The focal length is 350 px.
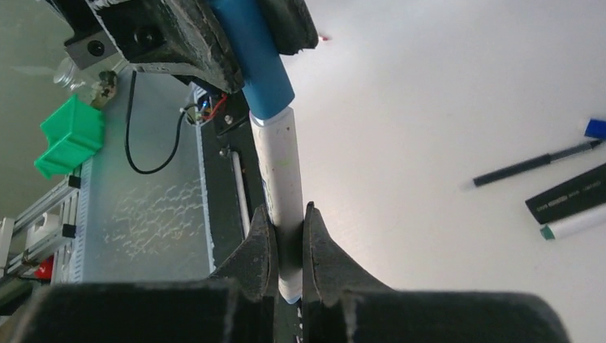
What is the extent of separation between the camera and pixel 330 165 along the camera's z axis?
17.35 inches

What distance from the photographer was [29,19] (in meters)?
1.99

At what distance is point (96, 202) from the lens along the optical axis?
726mm

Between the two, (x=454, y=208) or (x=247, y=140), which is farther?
(x=247, y=140)

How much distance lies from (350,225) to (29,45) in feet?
8.09

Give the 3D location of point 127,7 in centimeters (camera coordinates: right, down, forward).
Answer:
(-6.7, -6.2, 13.1)

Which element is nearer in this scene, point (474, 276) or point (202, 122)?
point (474, 276)

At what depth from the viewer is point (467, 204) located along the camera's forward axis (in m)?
0.34

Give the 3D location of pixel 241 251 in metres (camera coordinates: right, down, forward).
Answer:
(-0.017, 0.022, 0.096)

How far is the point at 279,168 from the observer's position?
10.5 centimetres

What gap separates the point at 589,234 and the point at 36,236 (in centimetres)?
102.7

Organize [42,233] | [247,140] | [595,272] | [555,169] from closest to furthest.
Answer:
[595,272] < [555,169] < [247,140] < [42,233]

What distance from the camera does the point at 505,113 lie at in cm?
34.8

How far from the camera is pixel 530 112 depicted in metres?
0.34

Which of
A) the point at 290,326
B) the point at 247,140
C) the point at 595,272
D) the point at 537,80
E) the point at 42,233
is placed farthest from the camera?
the point at 42,233

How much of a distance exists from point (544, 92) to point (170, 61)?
0.35 metres

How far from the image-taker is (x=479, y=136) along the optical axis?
35.4 centimetres

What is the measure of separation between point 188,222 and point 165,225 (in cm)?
5.8

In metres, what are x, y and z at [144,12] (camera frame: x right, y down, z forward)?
(-0.059, -0.060, 0.130)

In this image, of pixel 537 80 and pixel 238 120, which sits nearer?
pixel 537 80

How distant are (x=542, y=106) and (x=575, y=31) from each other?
8.3 centimetres

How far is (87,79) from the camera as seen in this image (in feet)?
2.67

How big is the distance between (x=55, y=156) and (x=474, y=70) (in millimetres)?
842
